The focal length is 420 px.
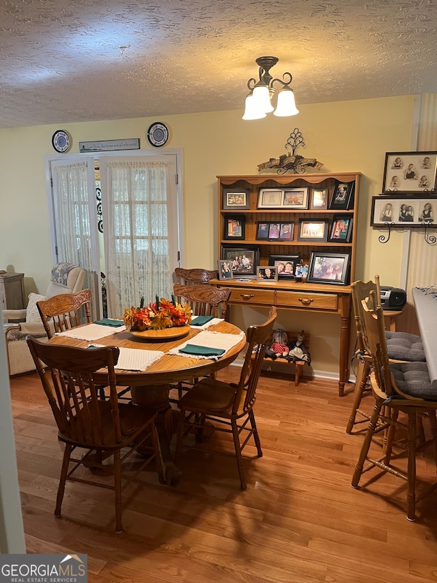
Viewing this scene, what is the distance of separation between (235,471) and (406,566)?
3.29 ft

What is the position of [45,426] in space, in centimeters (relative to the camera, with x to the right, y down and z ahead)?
(-126, 98, 306)

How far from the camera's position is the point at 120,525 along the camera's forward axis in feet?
6.66

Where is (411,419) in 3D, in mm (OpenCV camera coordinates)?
(971, 646, 2123)

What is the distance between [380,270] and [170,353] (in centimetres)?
222

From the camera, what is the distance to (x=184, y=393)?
146 inches

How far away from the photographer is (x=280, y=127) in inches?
150

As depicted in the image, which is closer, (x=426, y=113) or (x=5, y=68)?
(x=5, y=68)

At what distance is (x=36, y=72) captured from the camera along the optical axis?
2.87 metres

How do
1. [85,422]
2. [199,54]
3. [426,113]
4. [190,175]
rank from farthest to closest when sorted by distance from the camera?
[190,175] → [426,113] → [199,54] → [85,422]

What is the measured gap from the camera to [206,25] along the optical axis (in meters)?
2.09

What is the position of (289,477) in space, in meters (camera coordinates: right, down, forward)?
(0.41, 1.09, 2.46)

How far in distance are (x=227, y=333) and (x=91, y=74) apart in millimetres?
1992

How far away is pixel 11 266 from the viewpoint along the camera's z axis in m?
5.25

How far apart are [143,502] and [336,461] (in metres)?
1.20

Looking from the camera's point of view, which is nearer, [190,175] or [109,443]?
[109,443]

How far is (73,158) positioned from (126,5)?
305 centimetres

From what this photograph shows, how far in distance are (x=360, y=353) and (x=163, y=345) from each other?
1310mm

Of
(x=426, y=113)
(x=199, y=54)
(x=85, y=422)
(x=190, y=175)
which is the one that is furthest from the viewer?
(x=190, y=175)

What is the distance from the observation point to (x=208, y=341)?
2.50m

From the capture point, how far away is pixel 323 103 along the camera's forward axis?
11.9ft

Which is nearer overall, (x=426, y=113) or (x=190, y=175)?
(x=426, y=113)

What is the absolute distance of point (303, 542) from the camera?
6.49ft
